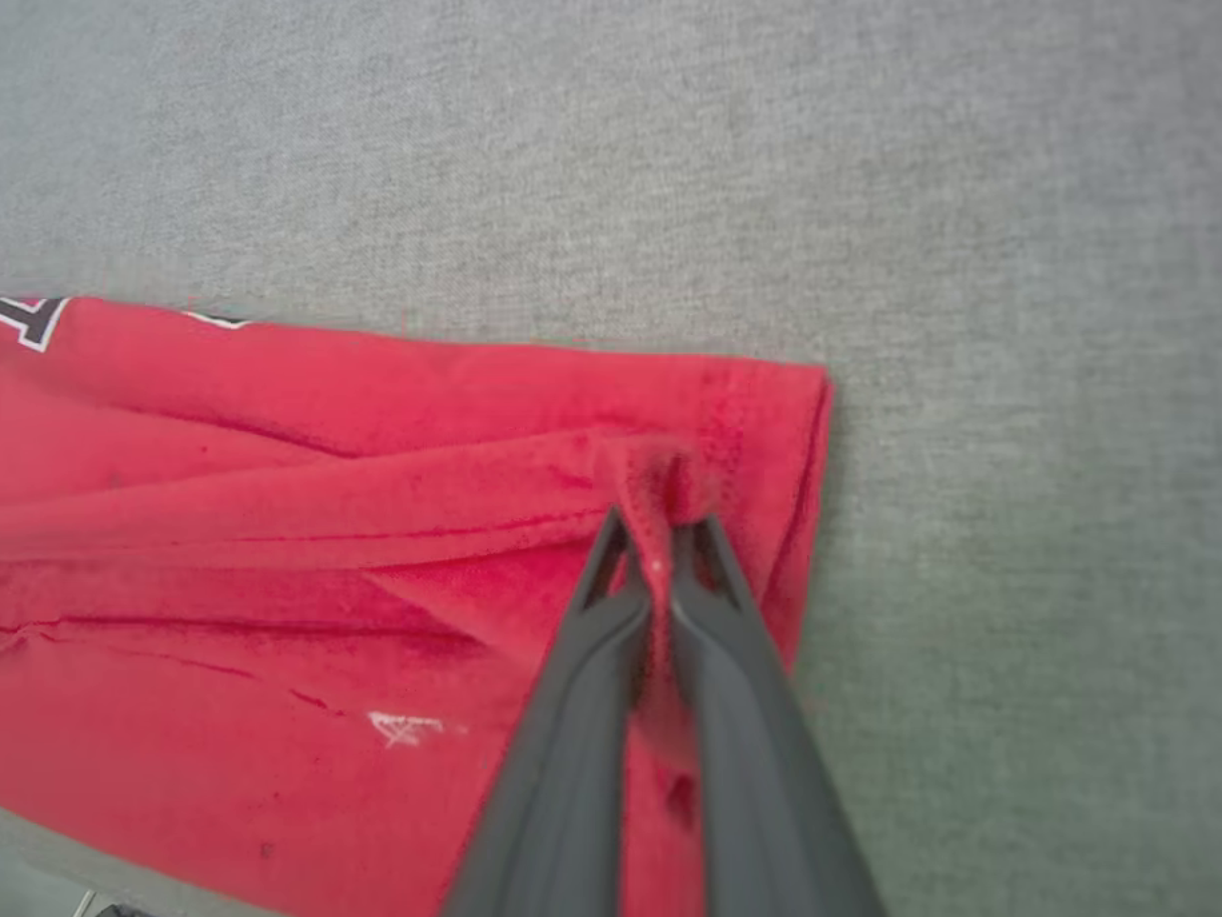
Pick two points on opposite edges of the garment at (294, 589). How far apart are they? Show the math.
Real size ≈ 14.2 cm
Endpoints: (265, 905), (319, 331)
Apparent size = sqrt((319 - 265)^2 + (905 - 331)^2) = 577 px
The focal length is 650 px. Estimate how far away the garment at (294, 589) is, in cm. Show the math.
Distance = focal length * real size / apparent size = 650 * 14.2 / 577 = 16.0 cm
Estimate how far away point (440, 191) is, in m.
0.16
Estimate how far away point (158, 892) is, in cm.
16.9
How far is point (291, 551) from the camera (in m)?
0.15
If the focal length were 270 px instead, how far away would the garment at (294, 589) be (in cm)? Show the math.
Distance = focal length * real size / apparent size = 270 * 14.2 / 577 = 6.6 cm
